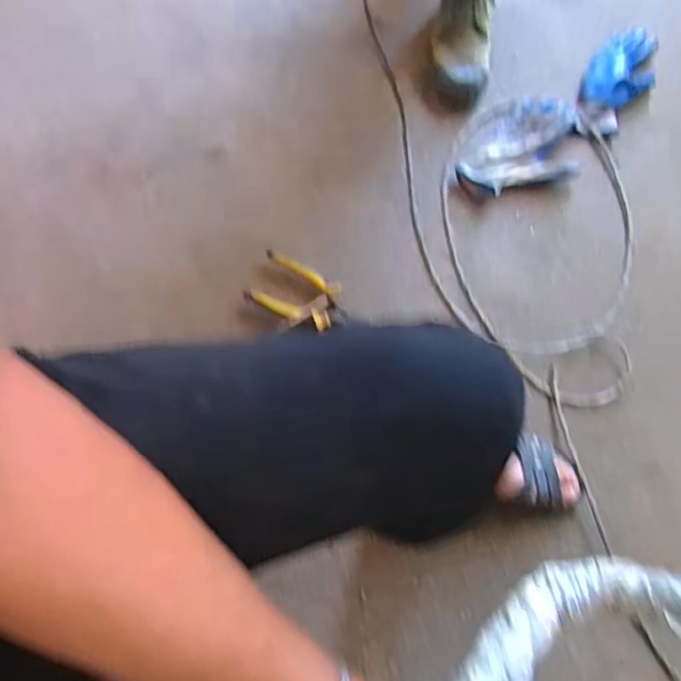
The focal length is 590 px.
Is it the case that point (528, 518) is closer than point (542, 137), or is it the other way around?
point (528, 518)

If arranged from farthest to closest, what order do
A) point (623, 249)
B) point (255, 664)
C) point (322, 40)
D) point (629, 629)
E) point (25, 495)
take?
point (322, 40) → point (623, 249) → point (629, 629) → point (255, 664) → point (25, 495)

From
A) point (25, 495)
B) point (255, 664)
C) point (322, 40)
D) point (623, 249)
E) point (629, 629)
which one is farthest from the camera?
point (322, 40)

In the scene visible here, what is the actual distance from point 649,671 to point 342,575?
372 millimetres

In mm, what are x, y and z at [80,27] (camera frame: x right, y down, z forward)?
(-482, -581, 1098)

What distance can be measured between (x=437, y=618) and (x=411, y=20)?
0.927 m

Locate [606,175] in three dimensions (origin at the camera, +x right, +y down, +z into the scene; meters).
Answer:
(0.401, -0.248, 0.892)

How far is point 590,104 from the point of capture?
3.040 feet

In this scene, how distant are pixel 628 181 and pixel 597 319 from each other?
27.8 cm

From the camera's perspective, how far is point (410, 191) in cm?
90.4

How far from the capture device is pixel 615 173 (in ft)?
3.058

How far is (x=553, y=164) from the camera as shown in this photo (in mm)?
888

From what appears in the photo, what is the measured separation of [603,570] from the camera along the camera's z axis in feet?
1.601

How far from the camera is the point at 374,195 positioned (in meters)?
0.897

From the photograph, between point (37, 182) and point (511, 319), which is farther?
point (37, 182)

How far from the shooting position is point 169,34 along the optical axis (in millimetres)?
1109

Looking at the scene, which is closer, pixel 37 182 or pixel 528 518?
pixel 528 518

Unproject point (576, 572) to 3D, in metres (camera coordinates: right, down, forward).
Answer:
(0.197, 0.195, 0.496)

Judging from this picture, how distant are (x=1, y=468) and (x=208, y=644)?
0.120 metres

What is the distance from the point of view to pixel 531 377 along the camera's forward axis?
0.790 m

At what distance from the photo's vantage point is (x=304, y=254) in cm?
89.3

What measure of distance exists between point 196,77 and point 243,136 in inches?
11.41

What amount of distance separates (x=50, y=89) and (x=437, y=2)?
66.7cm
